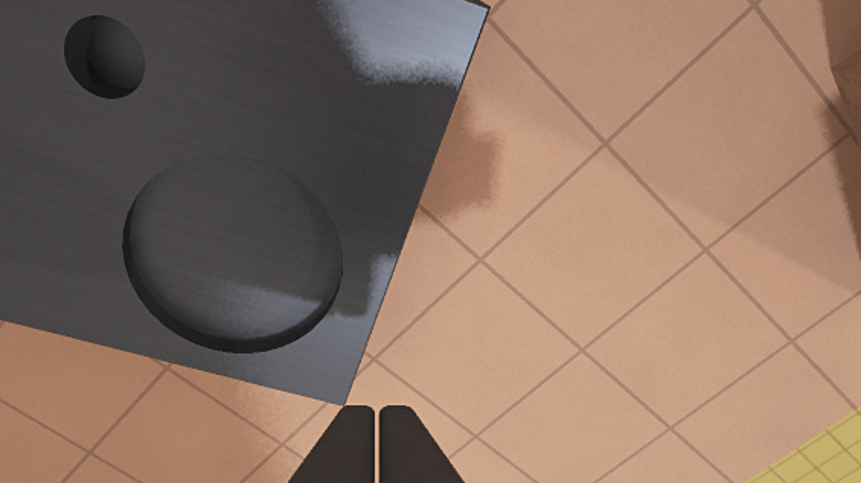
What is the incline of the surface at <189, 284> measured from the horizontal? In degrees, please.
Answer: 0
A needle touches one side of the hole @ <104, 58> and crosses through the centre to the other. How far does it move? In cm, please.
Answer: 1.4
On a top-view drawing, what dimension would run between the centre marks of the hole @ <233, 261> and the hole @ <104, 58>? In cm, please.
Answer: 4.5
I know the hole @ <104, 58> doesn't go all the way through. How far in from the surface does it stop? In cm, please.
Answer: 1.0
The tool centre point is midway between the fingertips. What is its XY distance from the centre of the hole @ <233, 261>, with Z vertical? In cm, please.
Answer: 3.3
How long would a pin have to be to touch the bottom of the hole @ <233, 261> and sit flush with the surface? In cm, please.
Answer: 0.5
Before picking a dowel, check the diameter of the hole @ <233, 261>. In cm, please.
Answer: 4.6
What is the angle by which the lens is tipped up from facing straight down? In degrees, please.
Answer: 24
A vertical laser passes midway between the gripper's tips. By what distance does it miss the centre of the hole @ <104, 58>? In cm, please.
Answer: 7.4
